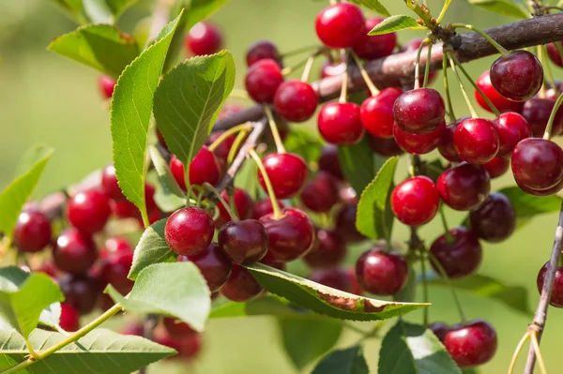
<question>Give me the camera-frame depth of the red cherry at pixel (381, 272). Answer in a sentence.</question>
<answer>The depth of the red cherry at pixel (381, 272) is 42.1 centimetres.</answer>
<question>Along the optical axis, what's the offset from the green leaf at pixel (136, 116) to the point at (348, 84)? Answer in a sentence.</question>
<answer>How much farther the point at (348, 84) is than the green leaf at pixel (136, 116) from the camera: 8.0 centimetres.</answer>
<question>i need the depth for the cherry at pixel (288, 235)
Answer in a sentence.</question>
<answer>The distance from the camera to the cherry at pixel (288, 235) comes out to 38.9 centimetres.</answer>
